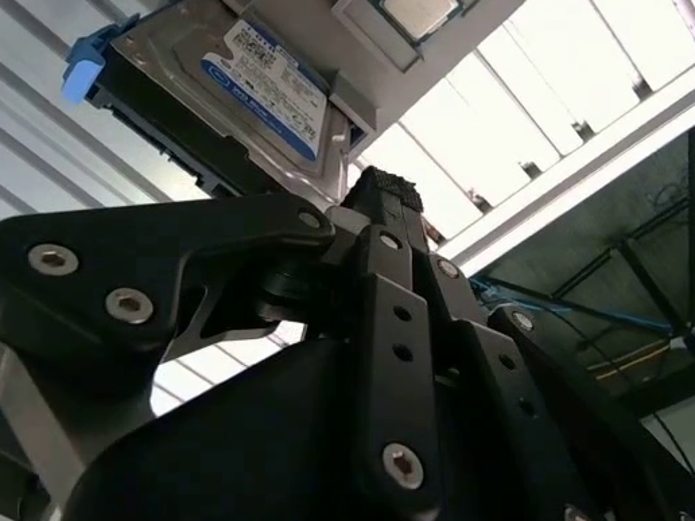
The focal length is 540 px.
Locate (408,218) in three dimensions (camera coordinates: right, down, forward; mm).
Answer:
(17, -11, 144)

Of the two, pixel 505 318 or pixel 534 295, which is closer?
pixel 505 318

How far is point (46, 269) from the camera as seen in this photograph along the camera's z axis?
7.2cm

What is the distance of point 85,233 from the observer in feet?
0.265

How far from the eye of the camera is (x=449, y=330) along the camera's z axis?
10.5 cm

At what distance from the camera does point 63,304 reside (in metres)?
0.069

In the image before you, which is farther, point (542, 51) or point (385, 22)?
point (542, 51)

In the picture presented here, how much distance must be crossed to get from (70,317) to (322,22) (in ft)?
0.866

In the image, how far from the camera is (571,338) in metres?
1.491

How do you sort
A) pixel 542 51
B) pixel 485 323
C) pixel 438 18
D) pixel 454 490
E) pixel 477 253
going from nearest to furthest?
pixel 454 490
pixel 485 323
pixel 438 18
pixel 542 51
pixel 477 253

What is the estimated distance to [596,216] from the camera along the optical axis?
1.307 metres

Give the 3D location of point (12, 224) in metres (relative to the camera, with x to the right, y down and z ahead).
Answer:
(-0.048, -0.005, 0.076)

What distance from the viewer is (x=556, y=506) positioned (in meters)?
0.067

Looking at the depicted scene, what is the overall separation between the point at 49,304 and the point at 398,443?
0.156ft

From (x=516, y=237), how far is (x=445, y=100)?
0.380 ft

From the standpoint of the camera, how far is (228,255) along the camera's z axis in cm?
9.6

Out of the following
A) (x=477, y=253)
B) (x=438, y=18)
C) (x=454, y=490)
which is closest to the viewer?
(x=454, y=490)

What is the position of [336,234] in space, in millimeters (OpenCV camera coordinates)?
(-3, -6, 123)

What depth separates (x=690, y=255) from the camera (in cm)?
112.0

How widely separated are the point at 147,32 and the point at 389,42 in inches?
5.93

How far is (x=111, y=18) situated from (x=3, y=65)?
0.259 ft

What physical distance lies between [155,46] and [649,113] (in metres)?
0.295

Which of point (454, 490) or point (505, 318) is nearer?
point (454, 490)
